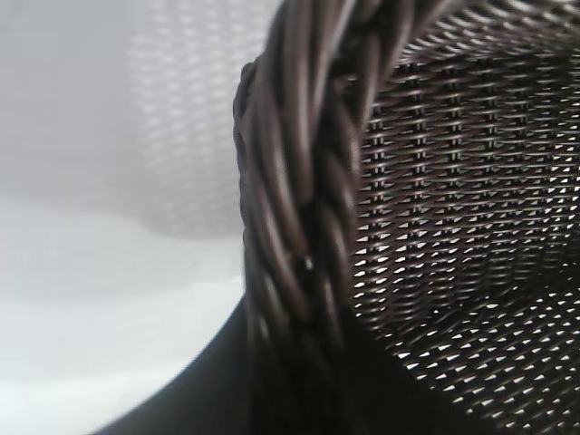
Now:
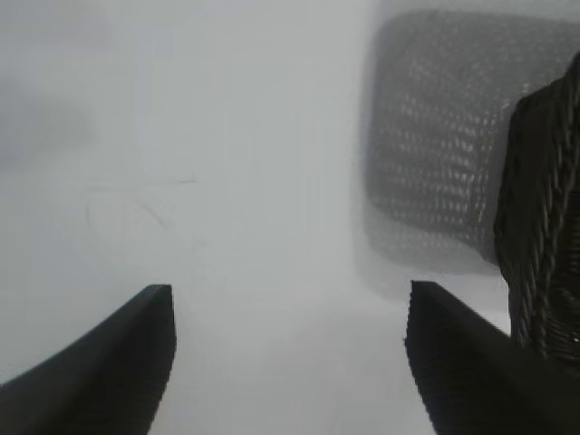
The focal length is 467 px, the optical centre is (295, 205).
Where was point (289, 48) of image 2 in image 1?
out of view
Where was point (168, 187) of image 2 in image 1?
out of view
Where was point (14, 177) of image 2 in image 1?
out of view
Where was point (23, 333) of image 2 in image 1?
out of view
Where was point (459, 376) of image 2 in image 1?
on the gripper
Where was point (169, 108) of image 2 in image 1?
out of view
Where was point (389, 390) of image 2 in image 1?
out of view
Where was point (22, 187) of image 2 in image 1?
out of view
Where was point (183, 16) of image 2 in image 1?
out of view
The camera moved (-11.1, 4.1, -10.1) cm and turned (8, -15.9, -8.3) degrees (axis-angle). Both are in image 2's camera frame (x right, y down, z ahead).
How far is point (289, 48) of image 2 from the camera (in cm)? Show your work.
In image 1: out of view, so can't triangulate
Depth ≈ 32.0 cm
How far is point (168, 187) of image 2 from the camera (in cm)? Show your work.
In image 1: out of view, so can't triangulate
Depth ≈ 32.9 cm
